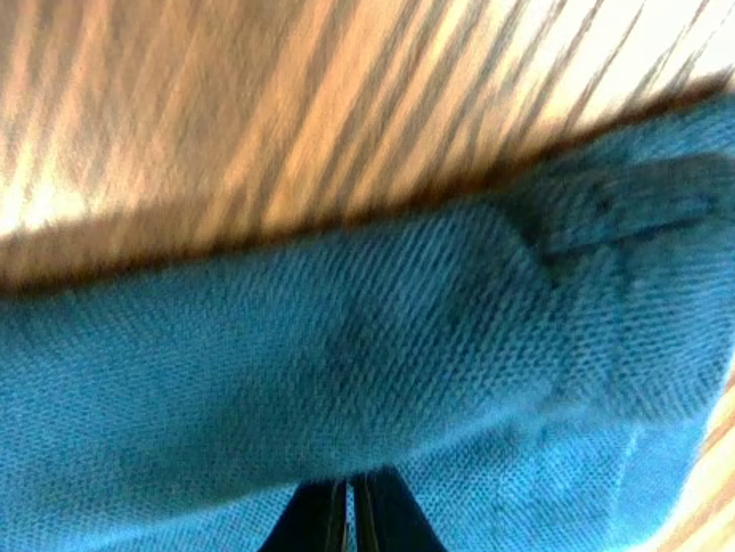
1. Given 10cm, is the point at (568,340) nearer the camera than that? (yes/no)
Yes.
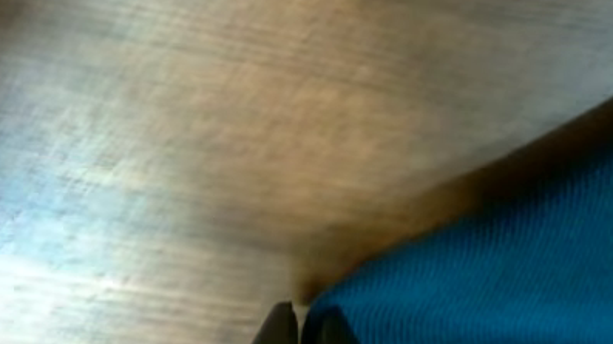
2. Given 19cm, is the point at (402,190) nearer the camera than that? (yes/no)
Yes.
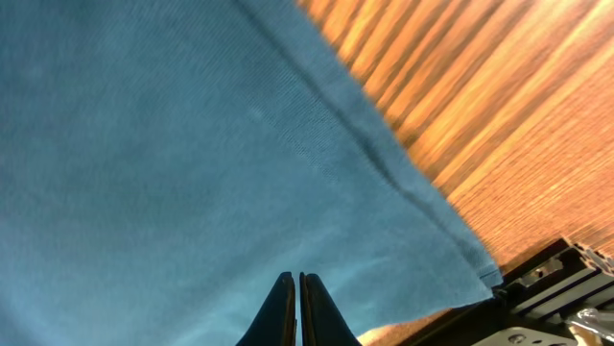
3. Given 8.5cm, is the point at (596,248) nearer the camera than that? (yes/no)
No.
